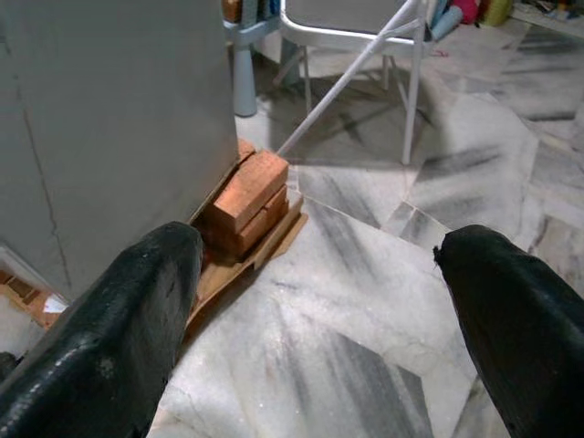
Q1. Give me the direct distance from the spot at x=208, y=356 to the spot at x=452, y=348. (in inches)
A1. roughly 21.8 in

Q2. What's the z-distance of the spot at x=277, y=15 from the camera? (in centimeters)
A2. roughly 110.0 cm

